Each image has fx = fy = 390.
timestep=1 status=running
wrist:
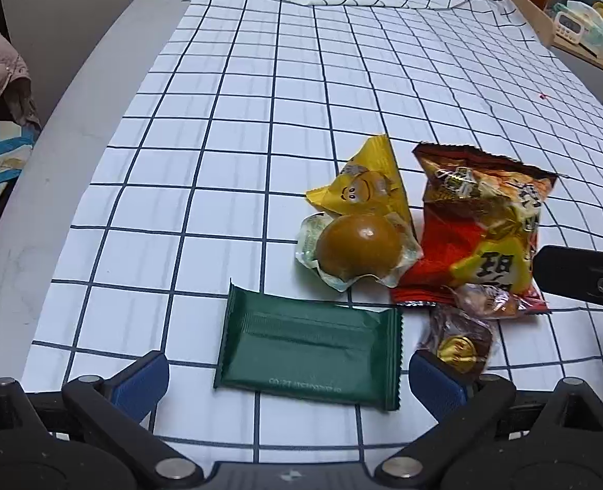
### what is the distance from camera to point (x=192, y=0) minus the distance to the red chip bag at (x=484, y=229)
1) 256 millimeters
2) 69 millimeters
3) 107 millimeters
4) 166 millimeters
1) 256 millimeters

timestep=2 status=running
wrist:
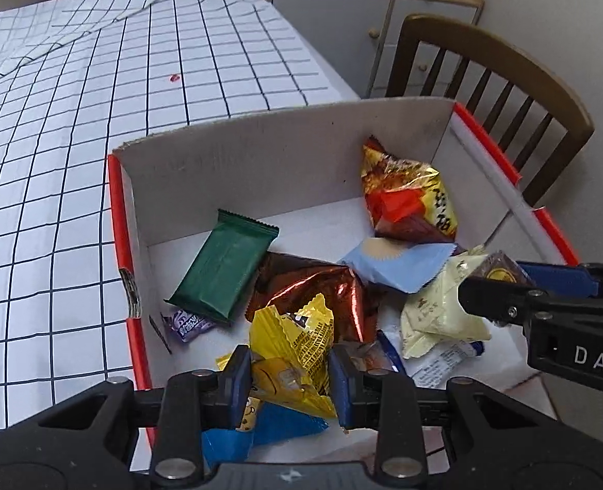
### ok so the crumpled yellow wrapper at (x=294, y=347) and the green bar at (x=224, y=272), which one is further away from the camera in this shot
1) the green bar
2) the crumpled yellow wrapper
1) the green bar

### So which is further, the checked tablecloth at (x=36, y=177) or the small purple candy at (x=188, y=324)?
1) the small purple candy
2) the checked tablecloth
2) the checked tablecloth

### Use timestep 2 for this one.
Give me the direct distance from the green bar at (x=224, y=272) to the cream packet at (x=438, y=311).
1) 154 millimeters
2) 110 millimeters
1) 154 millimeters

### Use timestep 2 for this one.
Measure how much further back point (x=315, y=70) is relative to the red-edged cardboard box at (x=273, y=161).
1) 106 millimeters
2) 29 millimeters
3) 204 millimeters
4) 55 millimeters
3) 204 millimeters

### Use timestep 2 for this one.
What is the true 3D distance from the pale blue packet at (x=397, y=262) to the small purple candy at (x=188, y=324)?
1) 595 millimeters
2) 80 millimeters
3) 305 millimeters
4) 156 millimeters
4) 156 millimeters

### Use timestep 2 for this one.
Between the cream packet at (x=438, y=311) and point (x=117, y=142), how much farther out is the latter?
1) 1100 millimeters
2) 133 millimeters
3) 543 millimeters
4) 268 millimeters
2) 133 millimeters

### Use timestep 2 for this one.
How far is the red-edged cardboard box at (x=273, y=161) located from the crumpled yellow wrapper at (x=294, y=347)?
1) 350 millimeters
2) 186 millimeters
2) 186 millimeters

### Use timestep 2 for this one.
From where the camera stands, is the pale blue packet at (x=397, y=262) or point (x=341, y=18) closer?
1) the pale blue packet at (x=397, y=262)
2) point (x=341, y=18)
1) the pale blue packet at (x=397, y=262)

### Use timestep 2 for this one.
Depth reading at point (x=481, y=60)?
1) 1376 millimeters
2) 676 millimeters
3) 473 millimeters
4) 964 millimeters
2) 676 millimeters

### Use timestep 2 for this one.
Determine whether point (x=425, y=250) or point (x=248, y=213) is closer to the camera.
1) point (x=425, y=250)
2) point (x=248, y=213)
1) point (x=425, y=250)

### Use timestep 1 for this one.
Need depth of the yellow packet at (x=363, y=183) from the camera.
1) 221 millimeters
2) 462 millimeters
1) 221 millimeters

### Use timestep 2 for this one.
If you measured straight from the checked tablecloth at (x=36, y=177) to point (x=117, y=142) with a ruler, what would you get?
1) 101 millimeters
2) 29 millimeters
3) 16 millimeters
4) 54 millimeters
1) 101 millimeters

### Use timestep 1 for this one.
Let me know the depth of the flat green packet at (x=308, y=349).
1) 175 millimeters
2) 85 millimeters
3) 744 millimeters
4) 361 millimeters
1) 175 millimeters

